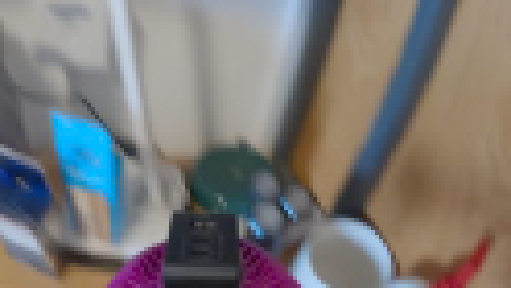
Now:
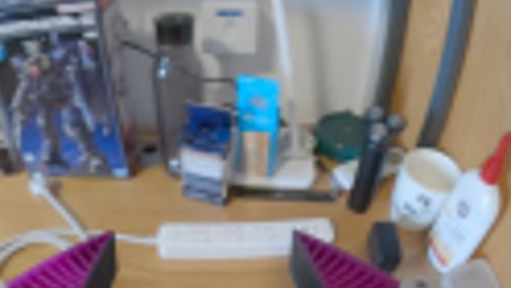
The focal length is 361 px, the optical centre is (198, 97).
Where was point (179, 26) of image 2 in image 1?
out of view
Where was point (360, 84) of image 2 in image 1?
[260, 109]
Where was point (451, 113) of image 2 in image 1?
[387, 174]
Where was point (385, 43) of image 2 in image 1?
[299, 58]
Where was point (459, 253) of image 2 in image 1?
out of view
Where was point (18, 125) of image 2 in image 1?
out of view
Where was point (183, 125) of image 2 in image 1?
out of view
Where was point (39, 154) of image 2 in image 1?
out of view
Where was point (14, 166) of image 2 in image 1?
out of view
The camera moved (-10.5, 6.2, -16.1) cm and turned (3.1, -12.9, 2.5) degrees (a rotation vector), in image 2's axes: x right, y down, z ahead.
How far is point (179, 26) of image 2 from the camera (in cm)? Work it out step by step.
In image 1: out of view, so can't triangulate
Depth by eye ≈ 46.0 cm
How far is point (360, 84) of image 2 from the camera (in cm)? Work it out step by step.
In image 1: (260, 109)
Lens distortion: too large to triangulate
Depth by eye ≈ 66.6 cm
